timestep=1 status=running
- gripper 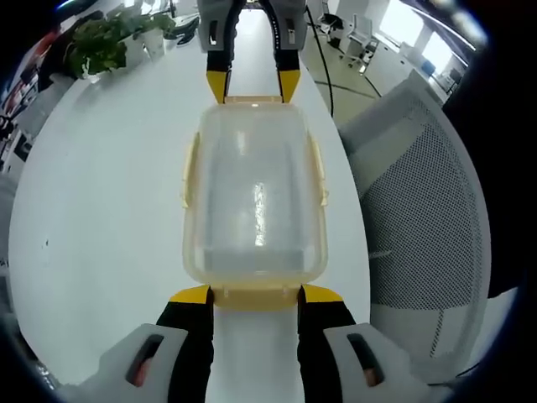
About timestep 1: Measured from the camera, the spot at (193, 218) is 17.4 centimeters away.
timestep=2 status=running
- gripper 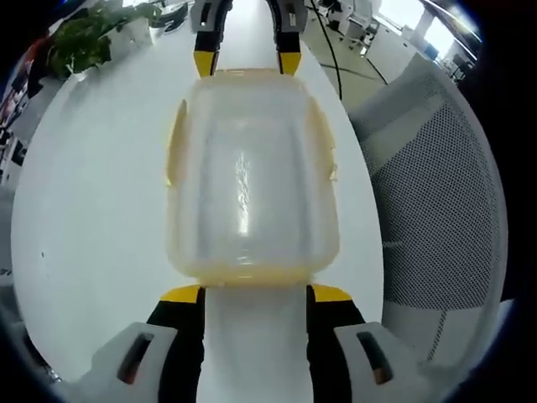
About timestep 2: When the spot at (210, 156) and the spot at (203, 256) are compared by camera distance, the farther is the spot at (210, 156).
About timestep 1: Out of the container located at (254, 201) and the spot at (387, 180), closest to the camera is the container located at (254, 201).
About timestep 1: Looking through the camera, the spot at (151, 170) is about 22.0 centimeters away.
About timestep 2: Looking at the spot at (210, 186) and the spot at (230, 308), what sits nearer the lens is the spot at (230, 308).
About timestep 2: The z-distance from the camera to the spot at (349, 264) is 17.1 centimeters.
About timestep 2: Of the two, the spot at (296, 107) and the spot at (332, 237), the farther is the spot at (296, 107).
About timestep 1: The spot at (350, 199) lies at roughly 23.5 centimeters from the camera.
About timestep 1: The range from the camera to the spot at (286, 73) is 13.9 centimeters.
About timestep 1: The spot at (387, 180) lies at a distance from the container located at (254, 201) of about 21.0 centimeters.
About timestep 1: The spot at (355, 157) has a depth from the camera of 27.9 centimeters.
